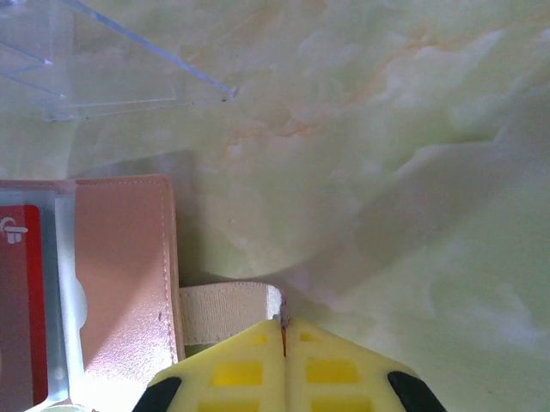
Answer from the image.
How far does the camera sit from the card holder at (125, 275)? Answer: Approx. 113mm.
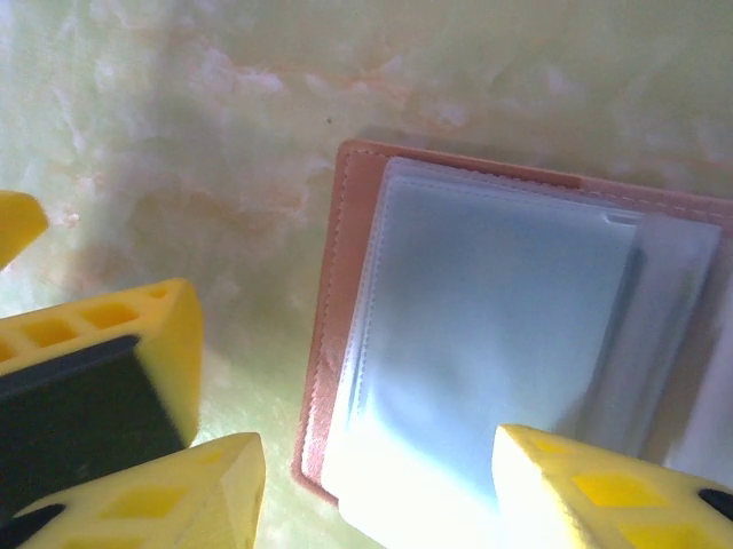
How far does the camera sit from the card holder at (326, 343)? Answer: Approx. 133mm.
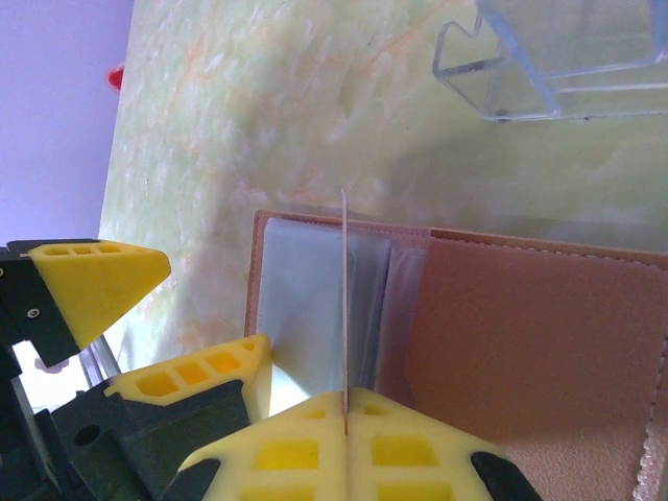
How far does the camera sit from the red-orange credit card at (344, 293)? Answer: Approx. 124mm.
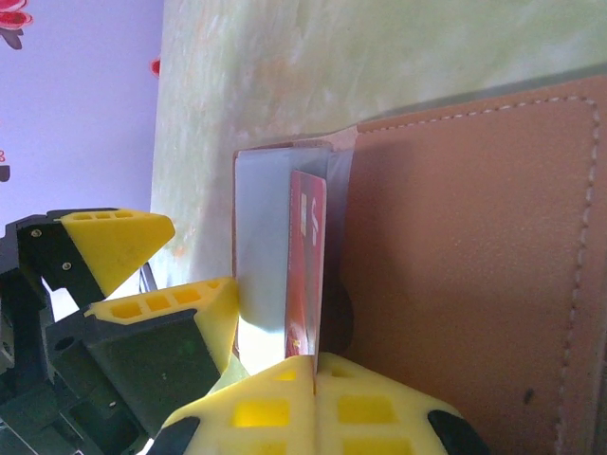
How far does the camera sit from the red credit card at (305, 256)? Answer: Approx. 106mm.
